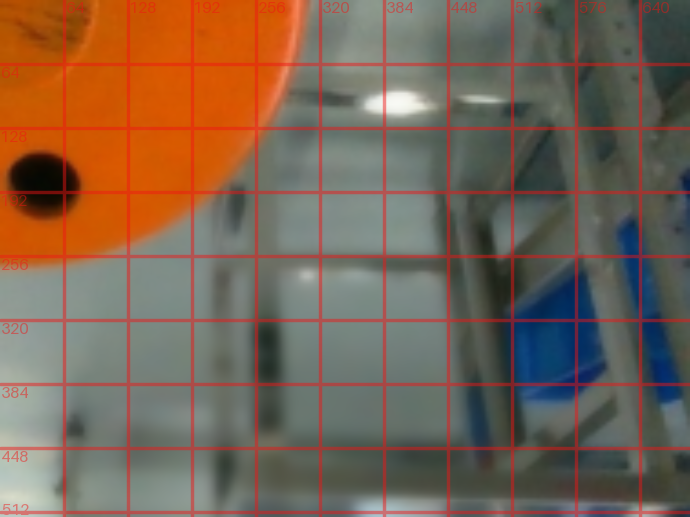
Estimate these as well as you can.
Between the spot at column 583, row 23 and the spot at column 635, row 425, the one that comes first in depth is the spot at column 635, row 425.
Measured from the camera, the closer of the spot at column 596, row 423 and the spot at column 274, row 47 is the spot at column 274, row 47.
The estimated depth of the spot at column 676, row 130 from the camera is 5 feet.
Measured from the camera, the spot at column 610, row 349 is 4 feet away.
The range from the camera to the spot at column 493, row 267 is 7 feet.
